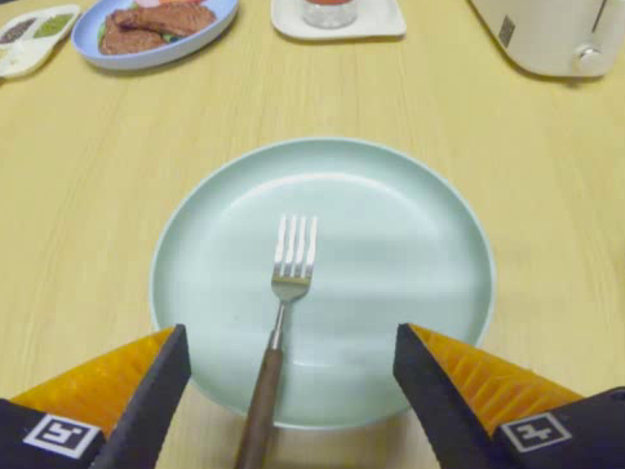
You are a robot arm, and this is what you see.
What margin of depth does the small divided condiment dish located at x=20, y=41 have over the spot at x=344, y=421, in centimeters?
17.6cm
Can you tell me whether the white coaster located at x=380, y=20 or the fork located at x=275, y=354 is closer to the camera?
the fork
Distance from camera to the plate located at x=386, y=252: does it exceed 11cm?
yes
